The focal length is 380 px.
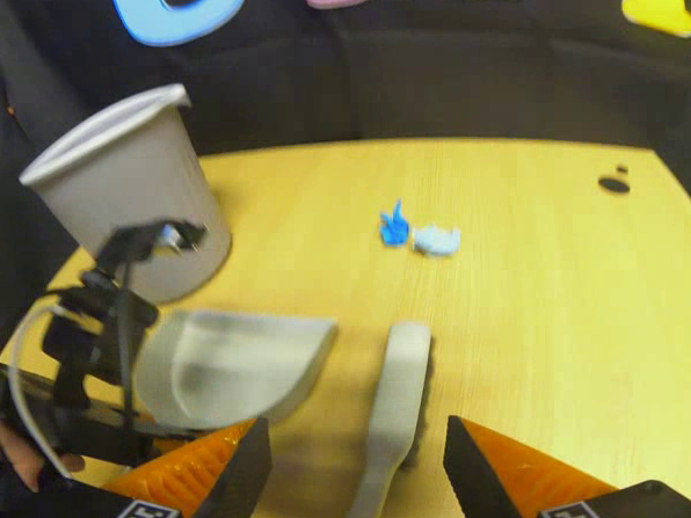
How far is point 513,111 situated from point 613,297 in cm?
38.7

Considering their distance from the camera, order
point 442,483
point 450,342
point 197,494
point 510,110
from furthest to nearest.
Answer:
point 510,110
point 450,342
point 442,483
point 197,494

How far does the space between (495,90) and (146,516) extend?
66.1 centimetres

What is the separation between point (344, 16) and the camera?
454 mm

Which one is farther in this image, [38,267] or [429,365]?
[38,267]

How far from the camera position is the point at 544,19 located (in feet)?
1.216

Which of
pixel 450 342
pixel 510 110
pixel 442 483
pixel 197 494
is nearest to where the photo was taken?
pixel 197 494

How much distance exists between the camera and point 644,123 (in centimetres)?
45.2

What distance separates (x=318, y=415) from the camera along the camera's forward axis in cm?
31.5

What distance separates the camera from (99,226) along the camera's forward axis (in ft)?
1.072

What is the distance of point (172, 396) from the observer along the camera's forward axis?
0.326 metres

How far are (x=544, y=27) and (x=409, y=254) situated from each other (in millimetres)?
444

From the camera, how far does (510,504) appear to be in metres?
0.072

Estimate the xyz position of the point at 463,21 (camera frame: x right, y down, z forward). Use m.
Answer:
(0.169, -0.399, 0.418)

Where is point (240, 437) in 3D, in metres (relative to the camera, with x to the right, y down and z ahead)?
(-0.040, 0.077, 0.122)

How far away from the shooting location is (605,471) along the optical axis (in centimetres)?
20.9

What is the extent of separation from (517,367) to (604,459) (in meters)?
0.138

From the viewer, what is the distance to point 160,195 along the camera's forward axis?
1.152 ft

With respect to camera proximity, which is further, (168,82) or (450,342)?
(168,82)

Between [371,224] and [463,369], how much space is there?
0.263 meters

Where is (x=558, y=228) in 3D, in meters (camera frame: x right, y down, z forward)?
(0.286, -0.048, 0.440)

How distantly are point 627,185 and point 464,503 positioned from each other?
0.621 meters
